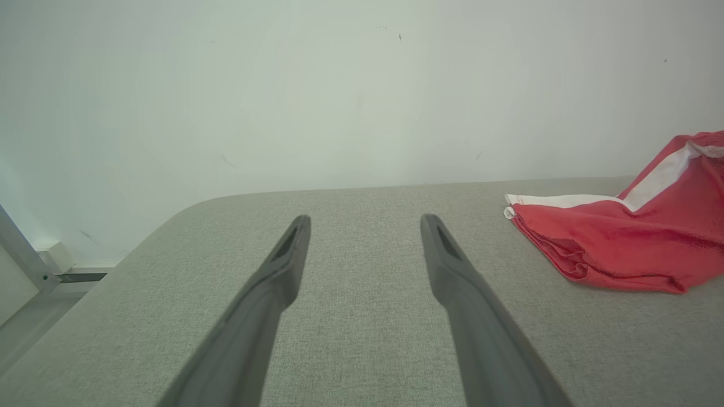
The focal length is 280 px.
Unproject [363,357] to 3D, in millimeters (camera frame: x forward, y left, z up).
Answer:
(219, -1, -114)

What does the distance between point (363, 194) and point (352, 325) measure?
0.258m

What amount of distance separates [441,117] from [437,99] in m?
0.041

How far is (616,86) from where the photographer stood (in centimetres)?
56.2

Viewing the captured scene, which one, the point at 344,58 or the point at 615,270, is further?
the point at 344,58

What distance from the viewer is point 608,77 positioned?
0.552m

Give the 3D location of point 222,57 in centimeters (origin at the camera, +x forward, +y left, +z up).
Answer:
(54.1, 28.0, 32.0)

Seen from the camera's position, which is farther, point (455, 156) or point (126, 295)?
point (455, 156)

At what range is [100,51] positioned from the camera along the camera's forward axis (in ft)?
1.720

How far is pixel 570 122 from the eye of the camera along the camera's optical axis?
601 mm

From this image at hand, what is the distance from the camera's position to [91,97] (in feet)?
1.851

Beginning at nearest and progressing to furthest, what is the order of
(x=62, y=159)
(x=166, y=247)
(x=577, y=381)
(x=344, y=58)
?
1. (x=577, y=381)
2. (x=166, y=247)
3. (x=344, y=58)
4. (x=62, y=159)

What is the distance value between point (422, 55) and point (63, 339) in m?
0.675

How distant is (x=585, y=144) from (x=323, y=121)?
61.0cm

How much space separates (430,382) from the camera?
0.201 meters

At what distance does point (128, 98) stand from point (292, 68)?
368mm

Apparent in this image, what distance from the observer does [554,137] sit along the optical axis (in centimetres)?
61.8

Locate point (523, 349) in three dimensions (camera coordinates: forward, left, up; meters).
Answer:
(0.059, -0.035, -0.029)

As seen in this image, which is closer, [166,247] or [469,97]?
[166,247]

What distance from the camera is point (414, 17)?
0.510m

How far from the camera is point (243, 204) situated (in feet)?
1.538

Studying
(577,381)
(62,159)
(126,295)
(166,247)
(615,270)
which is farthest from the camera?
(62,159)

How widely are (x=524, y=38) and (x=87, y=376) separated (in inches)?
31.44
